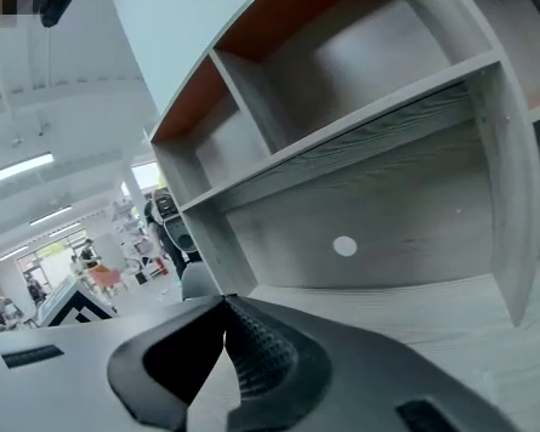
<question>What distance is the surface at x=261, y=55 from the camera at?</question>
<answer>approximately 286 mm</answer>
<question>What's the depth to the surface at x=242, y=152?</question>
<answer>approximately 434 mm</answer>
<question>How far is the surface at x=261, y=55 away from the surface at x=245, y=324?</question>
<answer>approximately 419 mm</answer>
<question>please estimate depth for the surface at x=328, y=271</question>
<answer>approximately 448 mm</answer>
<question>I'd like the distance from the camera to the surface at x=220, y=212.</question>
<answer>approximately 540 mm</answer>
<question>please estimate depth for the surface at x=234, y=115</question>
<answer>approximately 399 mm</answer>
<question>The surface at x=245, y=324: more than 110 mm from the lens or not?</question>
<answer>no</answer>
